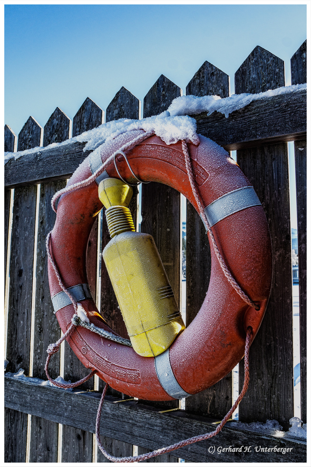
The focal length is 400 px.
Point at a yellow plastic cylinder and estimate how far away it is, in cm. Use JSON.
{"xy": [141, 285], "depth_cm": 108.4}
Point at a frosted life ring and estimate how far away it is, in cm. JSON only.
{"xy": [220, 300], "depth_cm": 100.4}
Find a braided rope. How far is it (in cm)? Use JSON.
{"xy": [211, 233], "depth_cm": 101.8}
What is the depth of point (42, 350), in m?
1.582
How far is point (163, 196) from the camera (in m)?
1.385
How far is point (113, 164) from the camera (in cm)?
120.4
